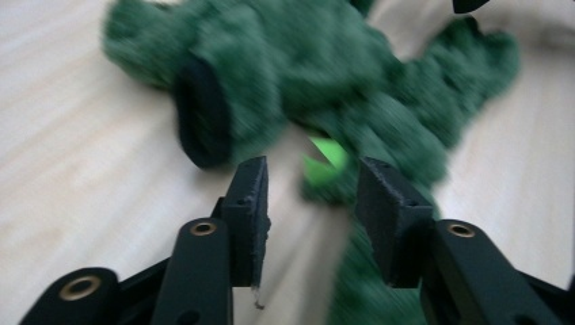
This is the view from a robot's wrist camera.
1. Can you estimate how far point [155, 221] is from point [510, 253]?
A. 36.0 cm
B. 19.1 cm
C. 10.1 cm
B. 19.1 cm
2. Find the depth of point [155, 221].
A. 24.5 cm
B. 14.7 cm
B. 14.7 cm
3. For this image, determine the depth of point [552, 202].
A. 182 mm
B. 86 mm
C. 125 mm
A. 182 mm
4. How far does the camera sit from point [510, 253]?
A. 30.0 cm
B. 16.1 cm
B. 16.1 cm
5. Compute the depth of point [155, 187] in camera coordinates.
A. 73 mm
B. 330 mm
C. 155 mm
C. 155 mm
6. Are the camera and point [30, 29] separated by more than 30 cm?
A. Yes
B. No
B. No
